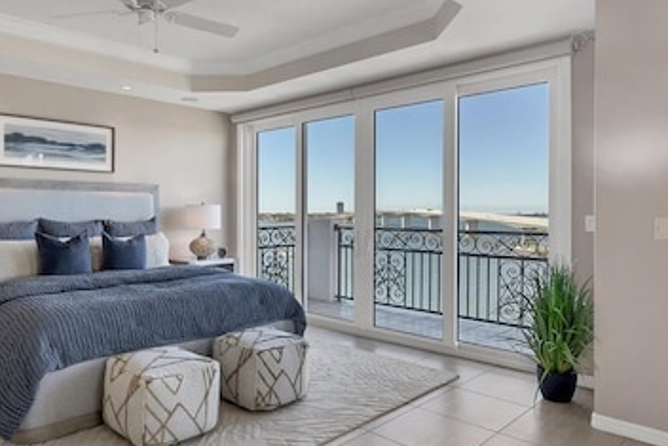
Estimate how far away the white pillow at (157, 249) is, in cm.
529.1
